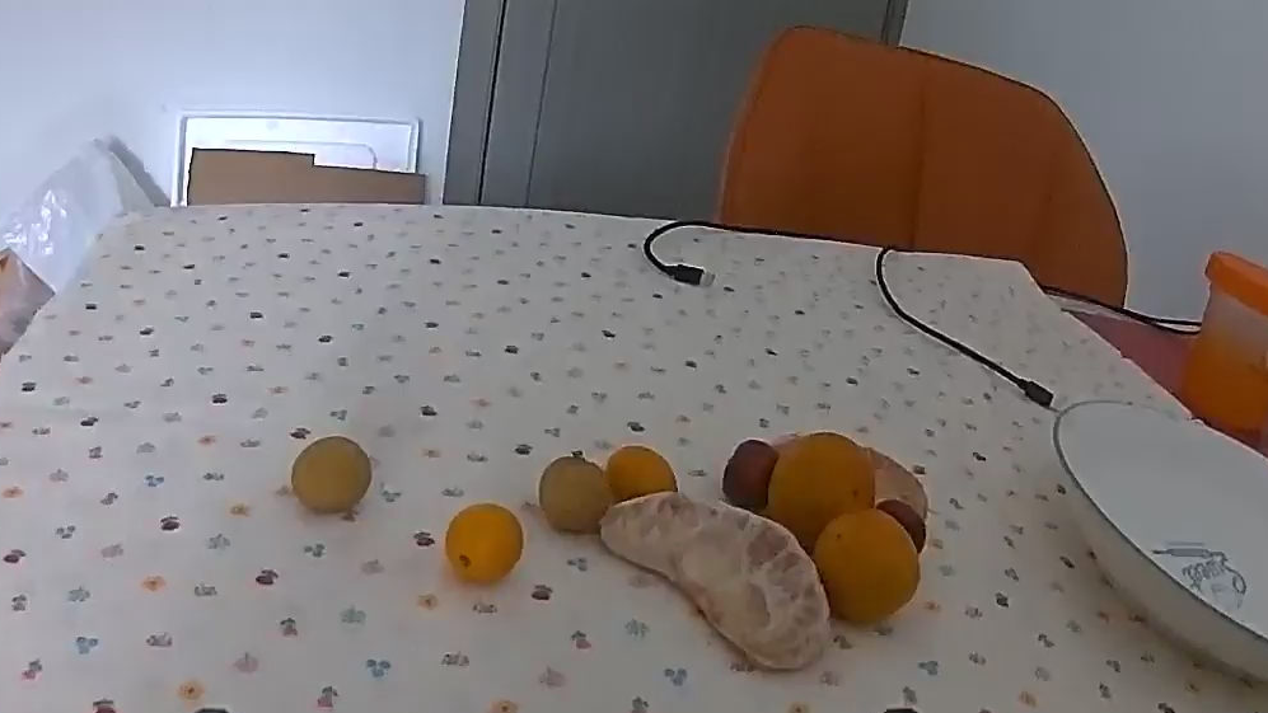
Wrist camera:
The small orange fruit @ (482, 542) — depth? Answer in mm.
Approximately 308 mm.

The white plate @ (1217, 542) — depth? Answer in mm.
Approximately 405 mm.

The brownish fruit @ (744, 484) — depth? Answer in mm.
Approximately 369 mm.

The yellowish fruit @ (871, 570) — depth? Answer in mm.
Approximately 311 mm.

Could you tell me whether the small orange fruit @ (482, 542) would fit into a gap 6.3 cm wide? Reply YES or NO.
YES.

